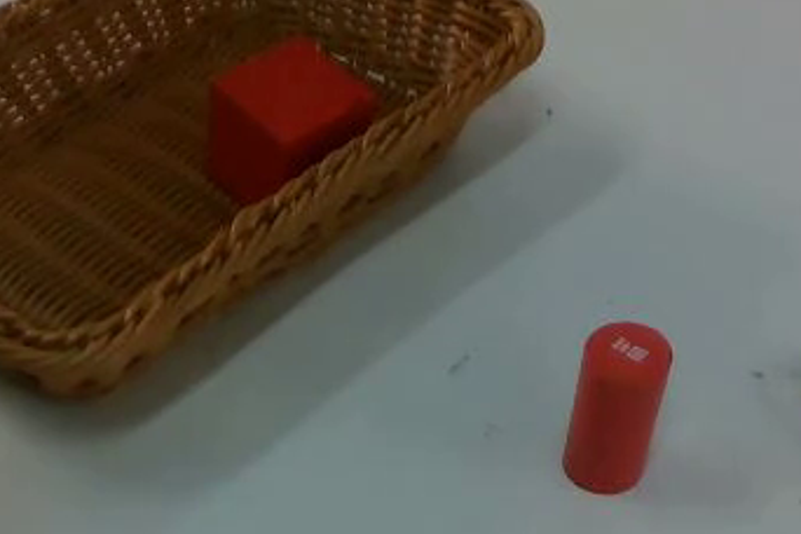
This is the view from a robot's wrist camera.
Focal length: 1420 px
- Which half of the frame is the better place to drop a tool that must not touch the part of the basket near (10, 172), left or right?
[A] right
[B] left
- A
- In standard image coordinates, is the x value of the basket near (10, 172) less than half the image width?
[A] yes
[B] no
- A
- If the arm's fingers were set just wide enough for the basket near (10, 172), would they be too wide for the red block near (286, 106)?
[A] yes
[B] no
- A
